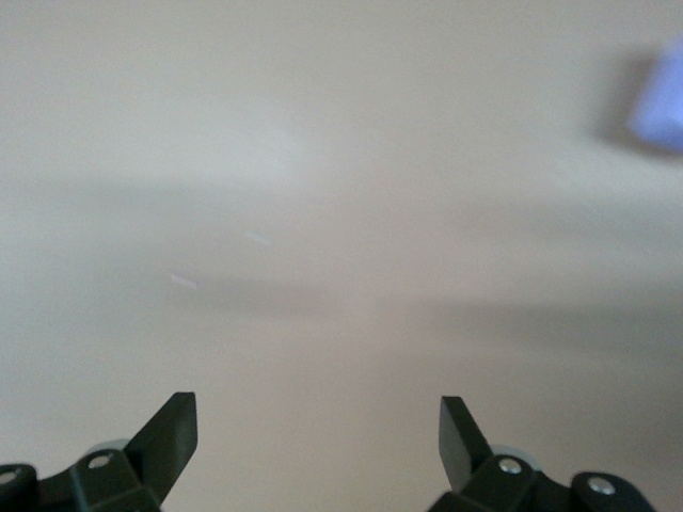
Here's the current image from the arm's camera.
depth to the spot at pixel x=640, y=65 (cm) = 30
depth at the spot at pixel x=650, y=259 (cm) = 33
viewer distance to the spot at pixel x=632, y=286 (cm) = 33
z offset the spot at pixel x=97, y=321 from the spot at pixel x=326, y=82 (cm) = 8
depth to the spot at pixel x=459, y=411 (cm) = 14
